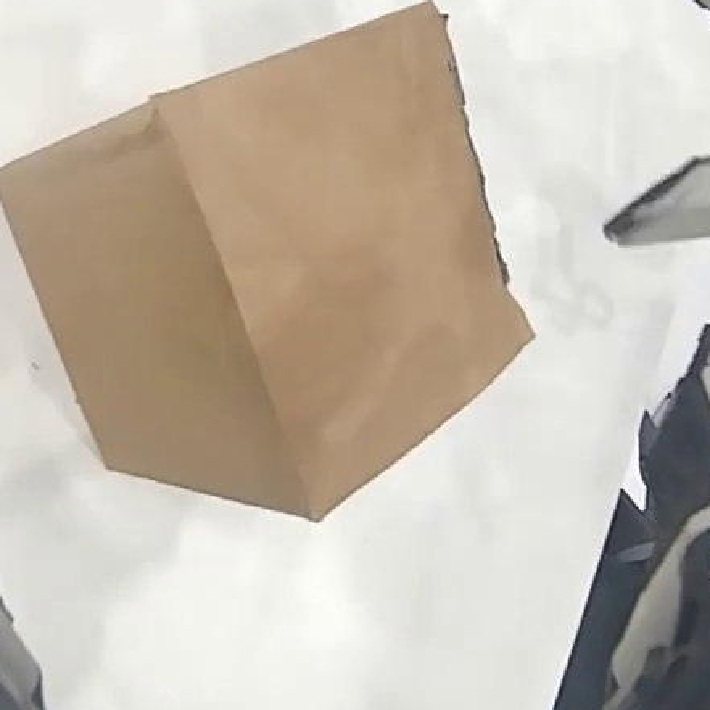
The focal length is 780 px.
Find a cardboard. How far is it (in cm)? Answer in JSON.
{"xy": [264, 263], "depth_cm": 13.4}
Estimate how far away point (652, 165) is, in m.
0.408
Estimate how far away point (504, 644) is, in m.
0.313
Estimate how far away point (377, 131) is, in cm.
15.3
